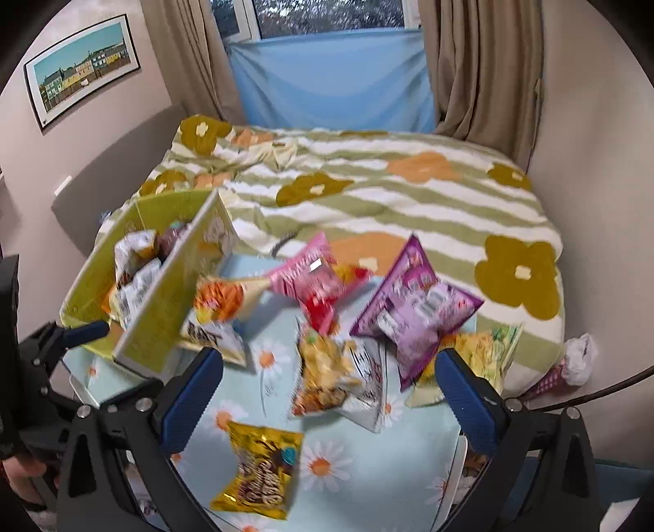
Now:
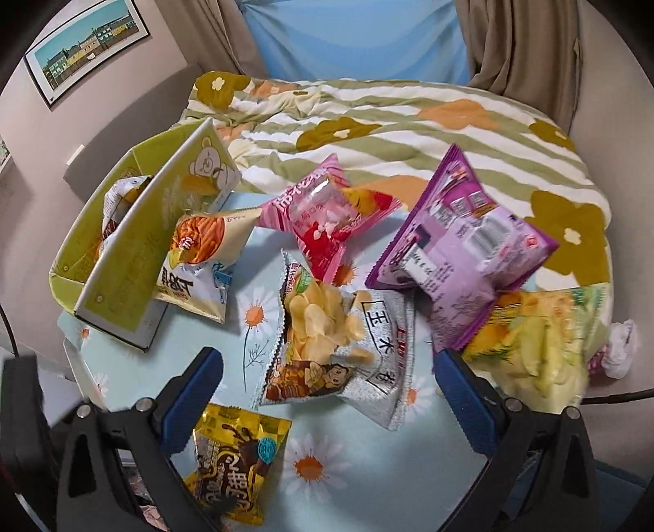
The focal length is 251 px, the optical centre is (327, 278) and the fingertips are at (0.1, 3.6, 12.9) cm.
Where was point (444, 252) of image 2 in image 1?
[403, 315]
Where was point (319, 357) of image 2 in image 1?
[328, 384]
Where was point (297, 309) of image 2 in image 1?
[310, 356]
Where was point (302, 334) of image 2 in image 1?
[315, 371]
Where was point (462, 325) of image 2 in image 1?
[417, 359]
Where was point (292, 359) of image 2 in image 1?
[309, 387]
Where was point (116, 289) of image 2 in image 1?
[148, 339]
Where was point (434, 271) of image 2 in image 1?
[397, 327]
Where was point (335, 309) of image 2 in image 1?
[334, 354]
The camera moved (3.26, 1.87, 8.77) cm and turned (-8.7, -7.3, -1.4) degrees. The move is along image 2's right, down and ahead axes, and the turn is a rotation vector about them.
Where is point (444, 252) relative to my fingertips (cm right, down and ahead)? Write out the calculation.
In image 1: (403, 315)
Lens distortion: too large to triangulate
Depth ≈ 13.6 cm
Right of the camera ≈ 6.9 cm
Down from the camera ≈ -1.5 cm
Offset = (right, down, depth) - fingertips = (6.9, -1.5, 13.6) - (0.1, 3.6, 12.9) = (6.8, -5.1, 0.7) cm
Between the fingers? no
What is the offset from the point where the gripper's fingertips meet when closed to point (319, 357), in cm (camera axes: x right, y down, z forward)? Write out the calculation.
In image 1: (328, 384)
Lens distortion: small
Without the rotation = (328, 384) rotated by (8.7, 7.3, 1.4) degrees = (357, 342)
Parallax in x = 357 - 319 = 38 px
Pixels from centre = 357 - 327 = 30 px
Depth = (focal length · move right - pixels from centre · move ahead) / parallax = (251 · 3.26 - 30 · 8.77) / 38 = (818.26 - 263.1) / 38 = 555.16 / 38 = 14.6 cm
Right of the camera ≈ -0.4 cm
Down from the camera ≈ 4.8 cm
Offset = (right, down, depth) - fingertips = (-0.4, 4.8, 14.6) - (0.1, 3.6, 12.9) = (-0.5, 1.2, 1.7) cm
Between the fingers? maybe
